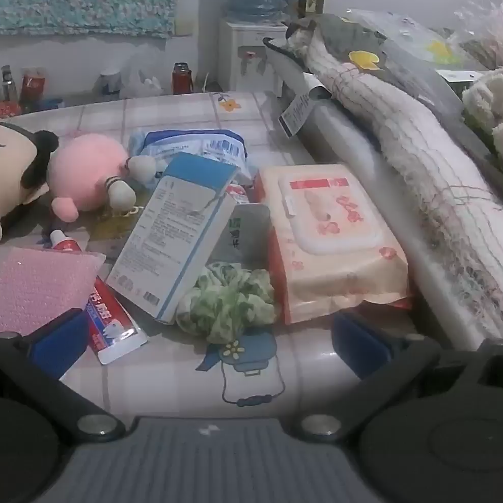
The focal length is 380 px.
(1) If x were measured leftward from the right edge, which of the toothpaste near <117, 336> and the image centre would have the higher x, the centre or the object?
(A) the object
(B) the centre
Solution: A
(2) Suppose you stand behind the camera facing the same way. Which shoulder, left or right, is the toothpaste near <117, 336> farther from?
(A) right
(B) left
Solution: A
